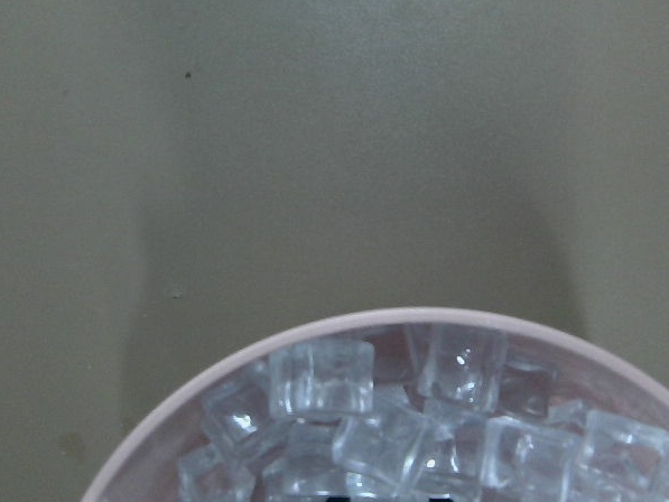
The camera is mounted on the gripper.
Judging by eye, point x=536, y=342 is 5.7 in from the camera.
Judging by eye, point x=54, y=467 is 9.4 in from the camera.
Judging by eye, point x=491, y=464 is 6.4 in from the camera.
